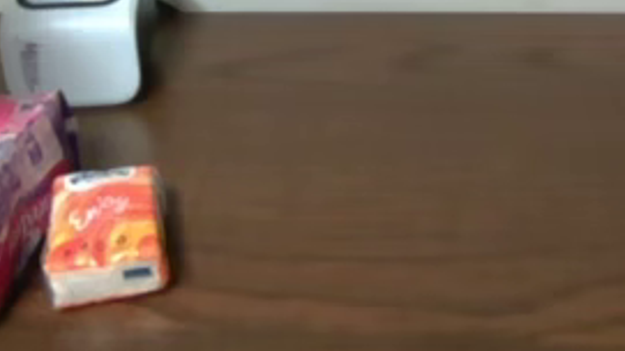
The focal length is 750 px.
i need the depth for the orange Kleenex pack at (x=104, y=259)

around 324 millimetres

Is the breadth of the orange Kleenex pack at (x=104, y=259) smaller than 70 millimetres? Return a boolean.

true

